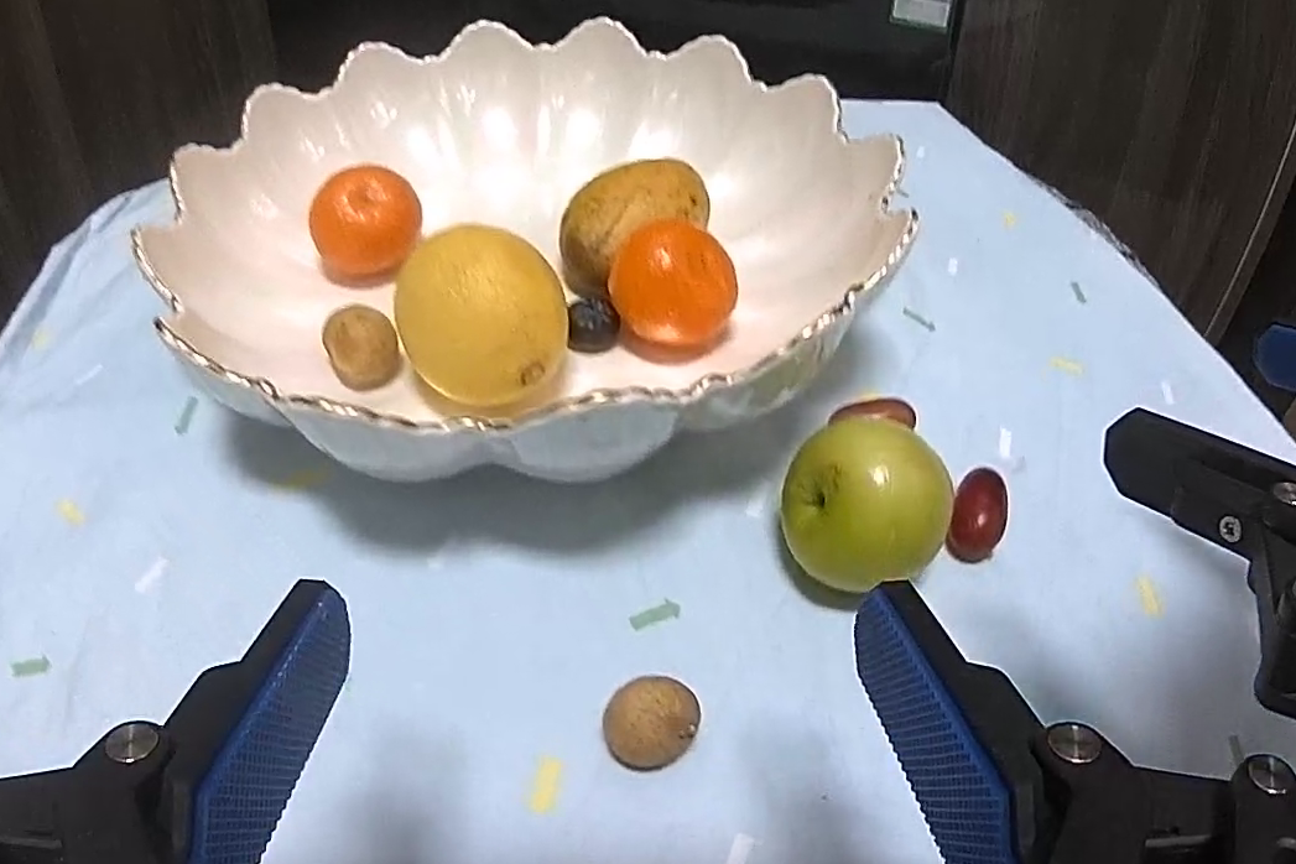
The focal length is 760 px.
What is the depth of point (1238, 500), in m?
0.10
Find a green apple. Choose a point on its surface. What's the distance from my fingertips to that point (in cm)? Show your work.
Where the fingertips would meet: pixel (599, 583), depth ≈ 13.1 cm
Green apple: pixel (865, 505), depth ≈ 18.3 cm
Ahead = object depth − fingertip depth = 18.3 − 13.1 = 5.2 cm
Right of the fingertips ≈ 6.7 cm
Down from the fingertips ≈ -0.4 cm
Distance = √(ahead² + right² + down²) = √(5.2² + 6.7² + (-0.4)²) = 8.5 cm
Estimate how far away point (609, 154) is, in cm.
36.5
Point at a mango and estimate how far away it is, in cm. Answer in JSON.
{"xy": [630, 208], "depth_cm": 28.5}
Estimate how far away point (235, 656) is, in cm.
18.6
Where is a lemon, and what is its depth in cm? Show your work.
Position in the image: (478, 316)
Edge pixels: (394, 321), (567, 321)
Size in the image = 567 − 394 = 173 px
Physical size ≈ 5.4 cm
Depth = focal length × physical size / size in the image = 760 × 5.4 / 173 = 23.7 cm
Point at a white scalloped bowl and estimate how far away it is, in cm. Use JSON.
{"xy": [488, 128], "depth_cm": 36.4}
